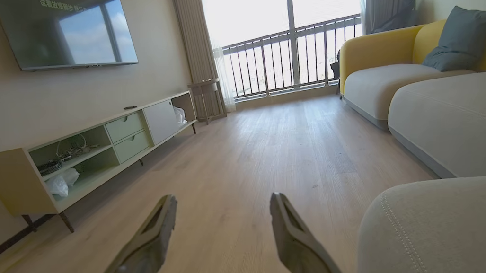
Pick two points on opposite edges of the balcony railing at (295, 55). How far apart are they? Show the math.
Physical size ≈ 80.2 cm
Edges: (290, 31), (303, 86)
Apparent size = √((303 − 290)² + (86 − 31)²) = 57 px
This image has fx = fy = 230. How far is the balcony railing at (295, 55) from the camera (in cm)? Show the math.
Depth = focal length × physical size ÷ apparent size = 230 × 80.2 ÷ 57 = 323.6 cm
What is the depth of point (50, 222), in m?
1.49
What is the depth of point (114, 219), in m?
1.32
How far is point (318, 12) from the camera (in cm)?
312.7
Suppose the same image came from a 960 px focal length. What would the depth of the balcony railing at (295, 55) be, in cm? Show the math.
Depth = focal length × physical size ÷ apparent size = 960 × 80.2 ÷ 57 = 1350.7 cm
